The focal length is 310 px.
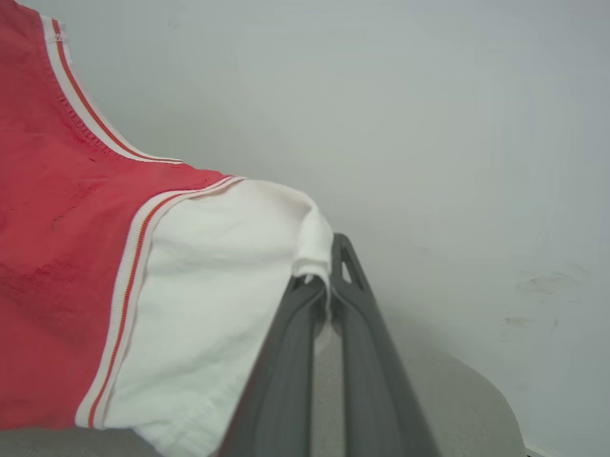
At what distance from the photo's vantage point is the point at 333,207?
1.851ft

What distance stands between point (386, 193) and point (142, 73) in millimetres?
502

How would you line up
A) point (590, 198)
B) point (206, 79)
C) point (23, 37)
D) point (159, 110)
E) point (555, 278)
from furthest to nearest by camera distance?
point (159, 110)
point (206, 79)
point (555, 278)
point (590, 198)
point (23, 37)

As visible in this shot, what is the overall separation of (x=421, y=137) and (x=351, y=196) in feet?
0.495

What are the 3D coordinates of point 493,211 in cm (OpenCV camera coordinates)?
(29.3, -2.7, 46.3)

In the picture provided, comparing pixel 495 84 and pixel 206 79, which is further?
pixel 206 79

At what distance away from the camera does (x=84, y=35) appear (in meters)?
0.597

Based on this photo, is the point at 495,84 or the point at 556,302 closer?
the point at 495,84

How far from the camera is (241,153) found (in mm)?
585

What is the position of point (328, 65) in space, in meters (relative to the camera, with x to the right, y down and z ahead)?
(0.035, -0.244, 0.459)

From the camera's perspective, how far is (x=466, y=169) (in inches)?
17.73

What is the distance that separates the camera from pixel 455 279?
21.28 inches

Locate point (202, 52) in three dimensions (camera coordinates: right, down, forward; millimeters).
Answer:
(-172, -297, 525)

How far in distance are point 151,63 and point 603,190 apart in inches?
29.76

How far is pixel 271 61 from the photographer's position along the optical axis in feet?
1.601

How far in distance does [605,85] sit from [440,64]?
20.2cm

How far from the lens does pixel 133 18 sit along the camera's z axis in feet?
1.782

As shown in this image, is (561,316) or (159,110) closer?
(561,316)

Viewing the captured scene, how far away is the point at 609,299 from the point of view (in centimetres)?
45.2

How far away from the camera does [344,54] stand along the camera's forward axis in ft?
1.456

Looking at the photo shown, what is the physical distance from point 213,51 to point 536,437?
1.028 m

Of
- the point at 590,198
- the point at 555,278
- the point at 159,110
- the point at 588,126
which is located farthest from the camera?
the point at 159,110

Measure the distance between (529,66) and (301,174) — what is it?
36.5 centimetres
